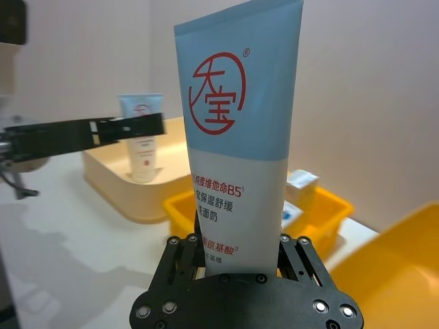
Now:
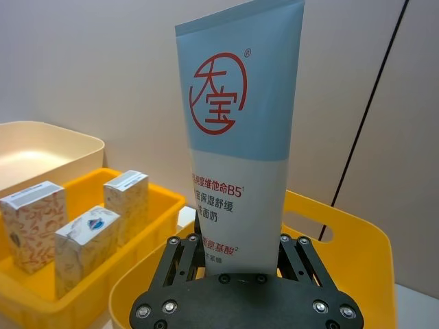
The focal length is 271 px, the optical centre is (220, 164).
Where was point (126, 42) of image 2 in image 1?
[304, 47]
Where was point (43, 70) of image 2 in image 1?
hidden
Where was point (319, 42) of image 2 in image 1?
out of view
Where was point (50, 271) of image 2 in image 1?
hidden
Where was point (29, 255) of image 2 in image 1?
hidden
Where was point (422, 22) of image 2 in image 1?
out of view
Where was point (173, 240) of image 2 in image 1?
on the gripper
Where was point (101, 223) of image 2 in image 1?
[288, 215]
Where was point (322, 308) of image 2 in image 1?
on the gripper
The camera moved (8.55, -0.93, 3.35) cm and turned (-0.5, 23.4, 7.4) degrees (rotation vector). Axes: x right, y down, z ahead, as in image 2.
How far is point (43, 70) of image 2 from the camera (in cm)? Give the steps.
Match in image 1: hidden, so can't triangulate
Depth by eye ≈ 57.6 cm
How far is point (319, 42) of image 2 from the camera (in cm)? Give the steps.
Match in image 1: out of view, so can't triangulate
Depth by eye ≈ 36.7 cm
